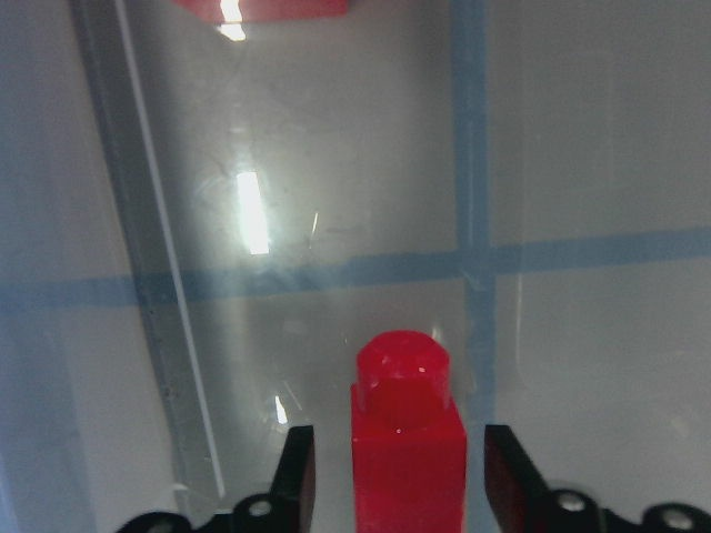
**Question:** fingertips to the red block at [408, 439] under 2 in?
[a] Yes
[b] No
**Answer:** a

